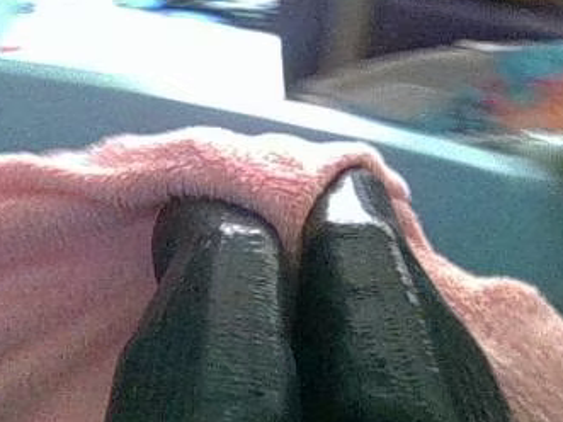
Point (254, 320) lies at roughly 6.4cm from the camera.
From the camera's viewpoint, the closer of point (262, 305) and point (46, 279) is point (262, 305).
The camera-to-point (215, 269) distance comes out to 6.8cm.
